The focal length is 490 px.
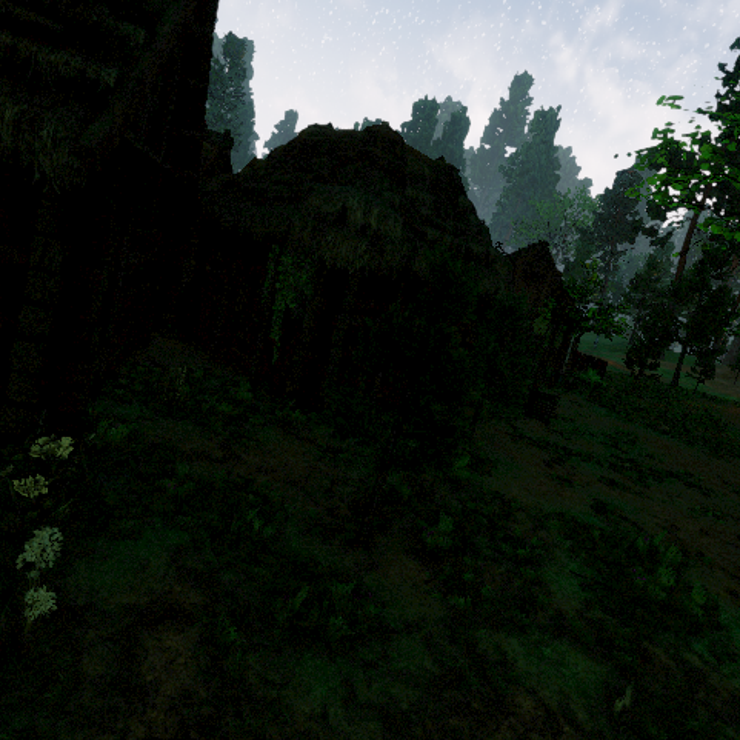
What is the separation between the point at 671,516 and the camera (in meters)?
10.5

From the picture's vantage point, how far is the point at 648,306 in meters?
58.5

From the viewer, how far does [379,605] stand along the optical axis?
15.5ft

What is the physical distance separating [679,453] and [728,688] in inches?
476

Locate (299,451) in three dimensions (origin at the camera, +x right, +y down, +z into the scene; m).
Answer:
(-1.15, 1.33, 8.35)

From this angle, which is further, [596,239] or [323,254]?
[596,239]

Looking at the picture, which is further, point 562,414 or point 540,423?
point 562,414

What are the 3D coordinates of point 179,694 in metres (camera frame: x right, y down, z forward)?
(-1.34, 2.30, 3.70)

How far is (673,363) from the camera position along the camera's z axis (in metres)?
51.7

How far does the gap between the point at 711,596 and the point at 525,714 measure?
15.2 feet

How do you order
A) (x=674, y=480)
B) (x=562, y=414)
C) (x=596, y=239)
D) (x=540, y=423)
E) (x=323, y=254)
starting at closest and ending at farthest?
1. (x=323, y=254)
2. (x=674, y=480)
3. (x=540, y=423)
4. (x=562, y=414)
5. (x=596, y=239)

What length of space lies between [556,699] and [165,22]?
9.00 m

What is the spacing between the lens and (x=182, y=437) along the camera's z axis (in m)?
7.62

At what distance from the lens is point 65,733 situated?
10.8 ft

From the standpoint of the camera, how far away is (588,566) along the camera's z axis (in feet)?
23.2

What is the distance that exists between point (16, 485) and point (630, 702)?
5640 mm

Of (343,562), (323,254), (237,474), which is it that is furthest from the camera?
(323,254)

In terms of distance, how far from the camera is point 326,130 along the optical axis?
504 inches

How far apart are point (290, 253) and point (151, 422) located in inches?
198

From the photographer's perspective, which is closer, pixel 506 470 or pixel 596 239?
pixel 506 470

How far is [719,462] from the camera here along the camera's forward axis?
1538 cm

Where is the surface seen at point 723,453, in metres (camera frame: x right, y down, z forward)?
(13.19, 3.05, 17.56)

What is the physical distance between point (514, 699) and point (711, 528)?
862 cm
